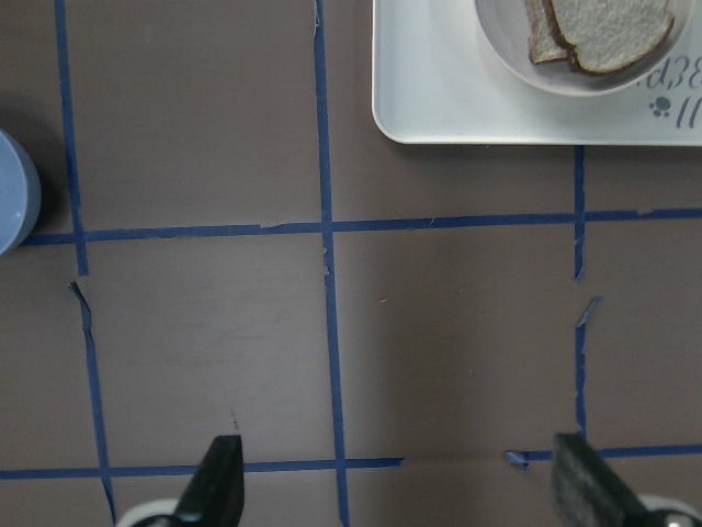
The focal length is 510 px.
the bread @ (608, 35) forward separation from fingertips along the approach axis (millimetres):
299
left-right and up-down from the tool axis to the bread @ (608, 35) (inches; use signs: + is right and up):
(+8.1, +8.9)
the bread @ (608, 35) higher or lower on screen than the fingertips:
higher
